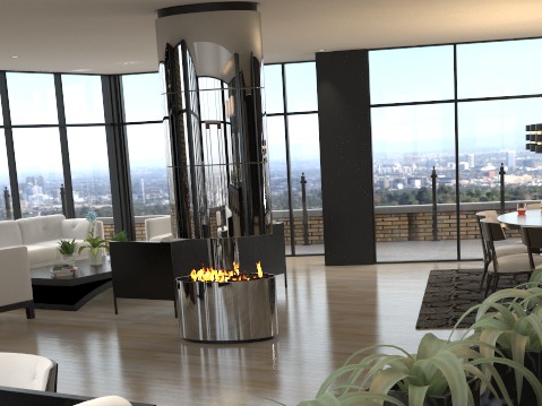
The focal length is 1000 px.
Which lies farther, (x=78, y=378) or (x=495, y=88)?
(x=495, y=88)

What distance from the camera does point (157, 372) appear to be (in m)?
7.39

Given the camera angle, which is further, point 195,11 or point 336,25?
point 336,25

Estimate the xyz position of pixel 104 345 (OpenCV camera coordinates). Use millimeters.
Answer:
(-1440, 1229, 8591)

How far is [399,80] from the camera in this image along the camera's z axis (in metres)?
13.0

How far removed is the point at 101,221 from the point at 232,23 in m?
7.14

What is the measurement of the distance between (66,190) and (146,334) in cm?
563

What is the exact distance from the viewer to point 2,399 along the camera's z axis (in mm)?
3853

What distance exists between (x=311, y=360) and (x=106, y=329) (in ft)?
8.61

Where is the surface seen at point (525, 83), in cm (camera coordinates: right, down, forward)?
(317, -147, 1272)

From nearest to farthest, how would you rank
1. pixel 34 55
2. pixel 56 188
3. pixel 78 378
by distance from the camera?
pixel 78 378 < pixel 34 55 < pixel 56 188

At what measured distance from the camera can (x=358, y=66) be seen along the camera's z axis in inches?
513

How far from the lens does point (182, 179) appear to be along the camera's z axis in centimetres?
836

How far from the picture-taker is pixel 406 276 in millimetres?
11851

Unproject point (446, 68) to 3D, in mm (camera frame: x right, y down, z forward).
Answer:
(2208, -1666, 12918)

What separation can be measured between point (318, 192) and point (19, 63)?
449 cm

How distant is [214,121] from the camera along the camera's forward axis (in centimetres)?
821

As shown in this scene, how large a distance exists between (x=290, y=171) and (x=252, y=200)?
20.9 feet

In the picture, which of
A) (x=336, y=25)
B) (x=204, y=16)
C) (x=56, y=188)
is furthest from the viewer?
(x=56, y=188)

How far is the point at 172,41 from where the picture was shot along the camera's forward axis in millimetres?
8297

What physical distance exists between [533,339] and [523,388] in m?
0.11

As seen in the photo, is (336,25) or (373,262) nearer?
(336,25)

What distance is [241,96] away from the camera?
8.21 m
